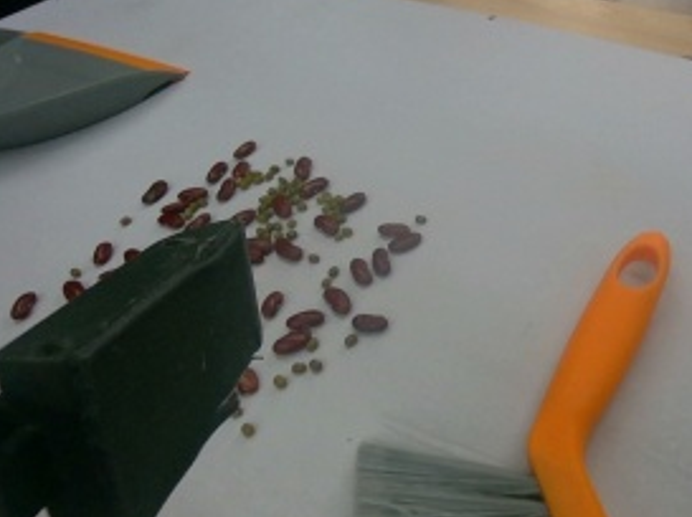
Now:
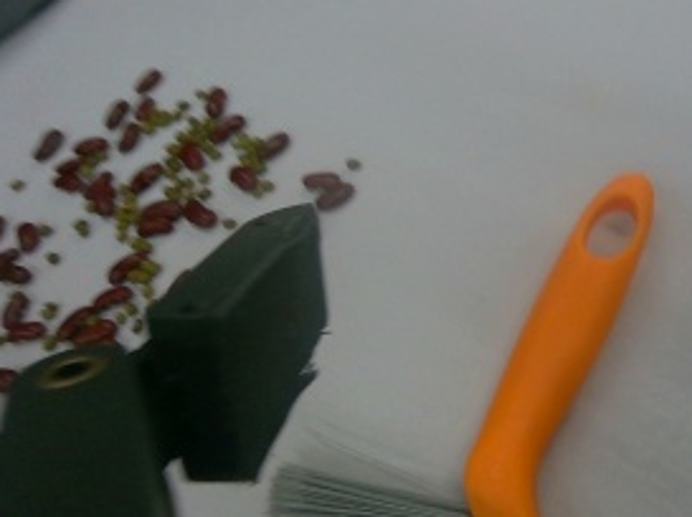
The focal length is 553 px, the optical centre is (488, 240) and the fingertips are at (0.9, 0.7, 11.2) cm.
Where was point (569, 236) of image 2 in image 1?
[603, 274]
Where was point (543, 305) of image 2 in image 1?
[586, 322]
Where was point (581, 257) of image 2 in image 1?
[616, 287]
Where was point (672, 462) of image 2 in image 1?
out of view
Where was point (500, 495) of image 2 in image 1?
[560, 458]
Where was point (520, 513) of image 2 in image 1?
[577, 471]
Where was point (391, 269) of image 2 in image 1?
[453, 299]
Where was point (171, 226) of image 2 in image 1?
[262, 258]
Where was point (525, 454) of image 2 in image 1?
[577, 430]
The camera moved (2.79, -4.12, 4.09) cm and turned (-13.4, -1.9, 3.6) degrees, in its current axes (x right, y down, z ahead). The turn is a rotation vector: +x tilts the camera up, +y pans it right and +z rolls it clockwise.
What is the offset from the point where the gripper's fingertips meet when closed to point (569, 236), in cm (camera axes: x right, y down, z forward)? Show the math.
Match in image 1: (603, 274)
Lens distortion: small
Without the rotation = (603, 274) rotated by (13.4, 1.9, -3.6) degrees = (622, 135)
Shift in y = 135 − 236 = -101 px
Pixels from centre = 135 − 240 = -105 px
Depth = (focal length × move down − pixels from centre × move ahead) / shift = (553 × (-4.12) − (-105) × 4.09) / (-101) = (-2278.36 − (-429.45)) / (-101) = -1848.91 / (-101) = 18.3 cm
Right of the camera = (x − centre x) × depth / focal length = (569 − 488) × 18.3 / 553 = 2.7 cm
Down from the camera = (y − centre y) × depth / focal length = (236 − 240) × 18.3 / 553 = -0.1 cm
Offset = (right, down, depth) − fingertips = (2.7, -0.1, 18.3) − (0.9, 0.7, 11.2) = (1.8, -0.8, 7.1) cm
Between the fingers? no
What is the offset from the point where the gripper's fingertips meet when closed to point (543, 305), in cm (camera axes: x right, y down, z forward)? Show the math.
Match in image 1: (586, 322)
Lens distortion: small
Without the rotation = (586, 322) rotated by (13.4, 1.9, -3.6) degrees = (605, 185)
Shift in y = 185 − 305 = -120 px
Pixels from centre = 185 − 240 = -55 px
Depth = (focal length × move down − pixels from centre × move ahead) / shift = (553 × (-4.12) − (-55) × 4.09) / (-120) = (-2278.36 − (-224.95)) / (-120) = -2053.41 / (-120) = 17.1 cm
Right of the camera = (x − centre x) × depth / focal length = (543 − 488) × 17.1 / 553 = 1.7 cm
Down from the camera = (y − centre y) × depth / focal length = (305 − 240) × 17.1 / 553 = 2.0 cm
Offset = (right, down, depth) − fingertips = (1.7, 2.0, 17.1) − (0.9, 0.7, 11.2) = (0.8, 1.3, 5.9) cm
Between the fingers? no
